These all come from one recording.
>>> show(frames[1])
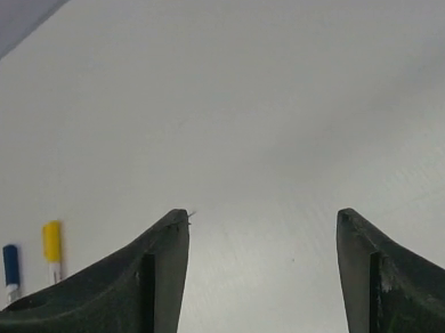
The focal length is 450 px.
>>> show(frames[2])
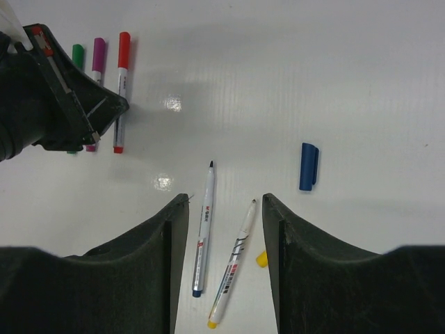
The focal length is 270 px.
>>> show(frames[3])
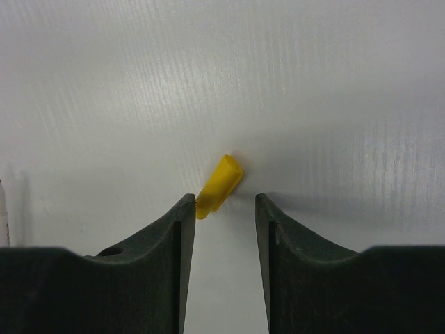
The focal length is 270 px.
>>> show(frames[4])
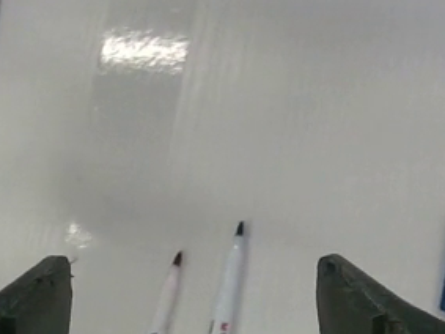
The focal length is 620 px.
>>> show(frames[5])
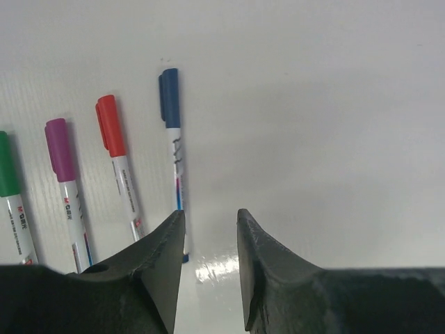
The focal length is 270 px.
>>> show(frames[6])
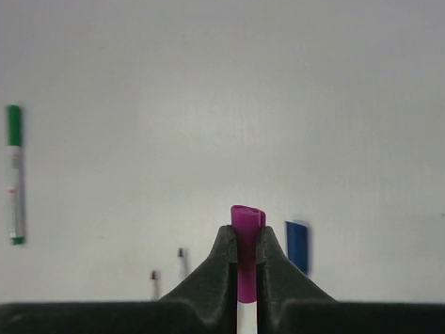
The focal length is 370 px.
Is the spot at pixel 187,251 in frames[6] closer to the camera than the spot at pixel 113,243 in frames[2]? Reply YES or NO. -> NO
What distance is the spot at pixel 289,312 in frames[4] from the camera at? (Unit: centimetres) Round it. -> 27
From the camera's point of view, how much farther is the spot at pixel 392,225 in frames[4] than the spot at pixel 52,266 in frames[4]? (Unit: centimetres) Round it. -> 13
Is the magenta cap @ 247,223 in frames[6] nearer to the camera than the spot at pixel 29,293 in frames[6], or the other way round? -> magenta cap @ 247,223 in frames[6]
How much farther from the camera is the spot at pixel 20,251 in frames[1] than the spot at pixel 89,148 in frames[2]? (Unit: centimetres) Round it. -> 14
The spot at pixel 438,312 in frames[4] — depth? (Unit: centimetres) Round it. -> 25
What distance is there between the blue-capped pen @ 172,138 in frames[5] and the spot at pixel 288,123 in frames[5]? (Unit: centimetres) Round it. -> 9
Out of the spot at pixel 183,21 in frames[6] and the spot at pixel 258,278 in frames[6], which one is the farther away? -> spot at pixel 183,21 in frames[6]
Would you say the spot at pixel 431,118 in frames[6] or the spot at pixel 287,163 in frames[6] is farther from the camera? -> spot at pixel 287,163 in frames[6]
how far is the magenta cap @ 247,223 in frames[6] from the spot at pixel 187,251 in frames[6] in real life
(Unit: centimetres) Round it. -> 16
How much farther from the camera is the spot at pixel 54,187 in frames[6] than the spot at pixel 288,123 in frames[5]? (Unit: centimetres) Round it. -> 15
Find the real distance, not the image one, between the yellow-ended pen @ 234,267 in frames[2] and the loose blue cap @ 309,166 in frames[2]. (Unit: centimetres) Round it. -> 12
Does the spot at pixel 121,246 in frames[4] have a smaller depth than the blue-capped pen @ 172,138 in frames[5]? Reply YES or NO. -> NO
